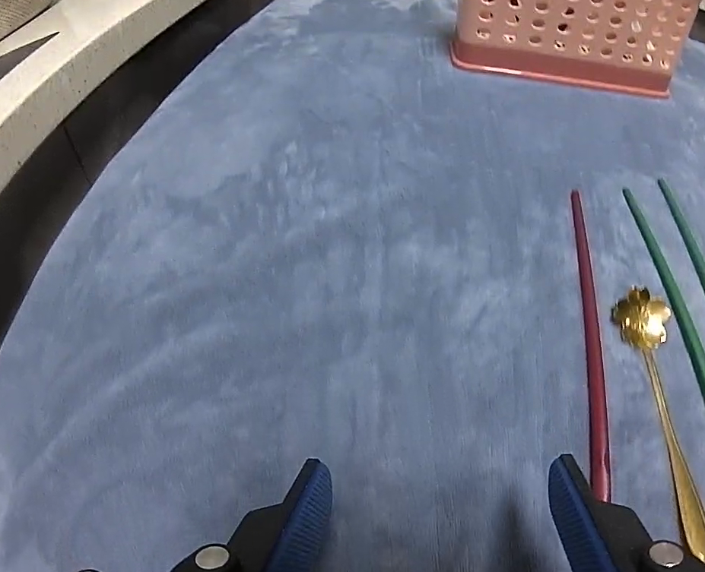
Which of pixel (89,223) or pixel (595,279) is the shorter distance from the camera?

Pixel (595,279)

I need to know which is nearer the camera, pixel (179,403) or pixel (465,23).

Pixel (179,403)

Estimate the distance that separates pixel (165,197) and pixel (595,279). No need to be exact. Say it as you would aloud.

Nine inches

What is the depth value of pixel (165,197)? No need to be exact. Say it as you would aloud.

Ten inches

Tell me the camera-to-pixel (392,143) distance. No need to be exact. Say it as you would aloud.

Ten inches

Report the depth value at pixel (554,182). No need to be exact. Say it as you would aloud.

Nine inches

